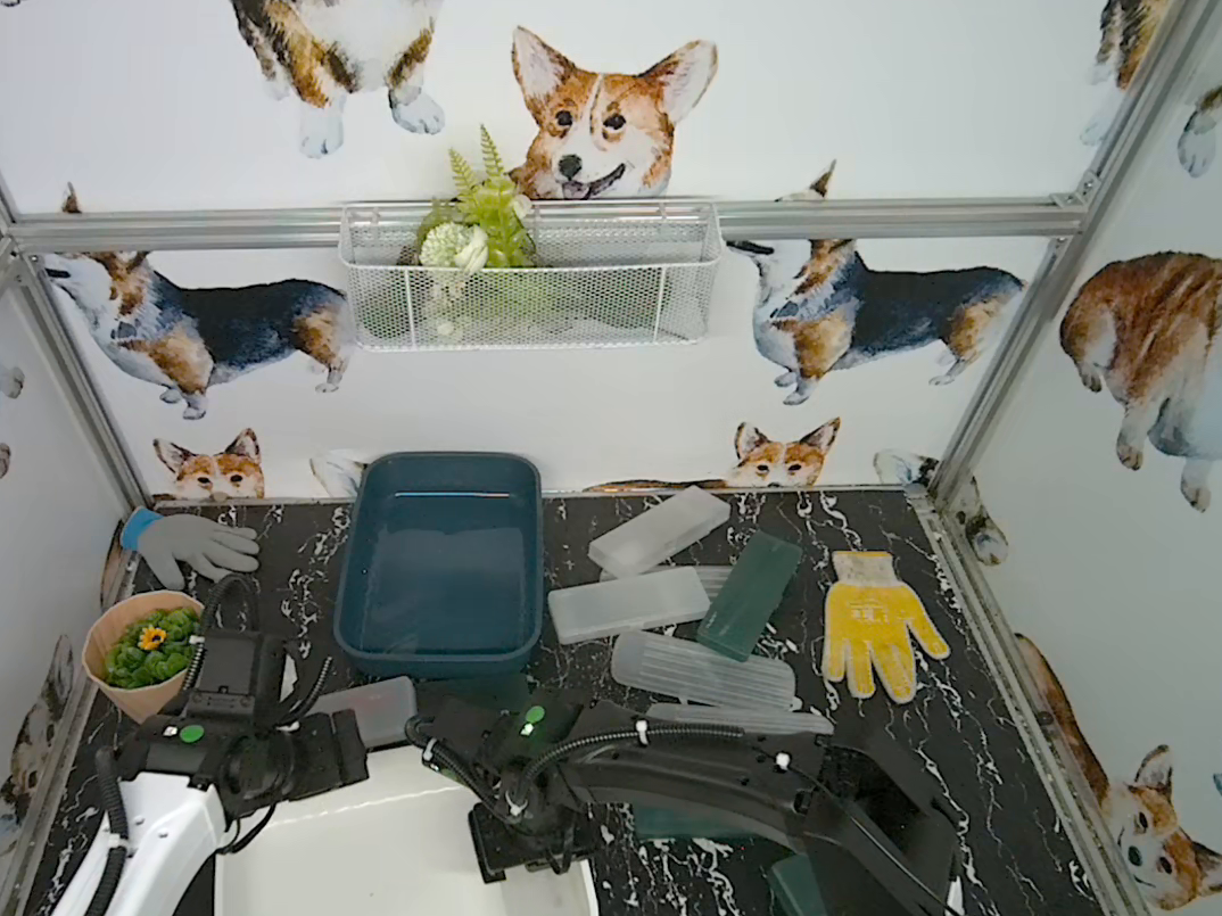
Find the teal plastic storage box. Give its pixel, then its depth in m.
(440, 562), 1.159 m
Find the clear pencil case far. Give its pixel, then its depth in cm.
(634, 542), 113.9 cm
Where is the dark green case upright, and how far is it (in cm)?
(753, 601), 107.8 cm
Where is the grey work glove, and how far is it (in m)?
(174, 543), 1.185 m
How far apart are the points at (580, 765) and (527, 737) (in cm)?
5.3
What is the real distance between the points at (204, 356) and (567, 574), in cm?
55.4
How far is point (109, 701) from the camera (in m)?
0.93
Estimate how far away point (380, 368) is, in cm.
113.1
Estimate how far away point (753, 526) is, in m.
1.21
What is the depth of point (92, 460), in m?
1.16
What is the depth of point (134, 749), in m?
0.56
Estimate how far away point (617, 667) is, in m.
1.04
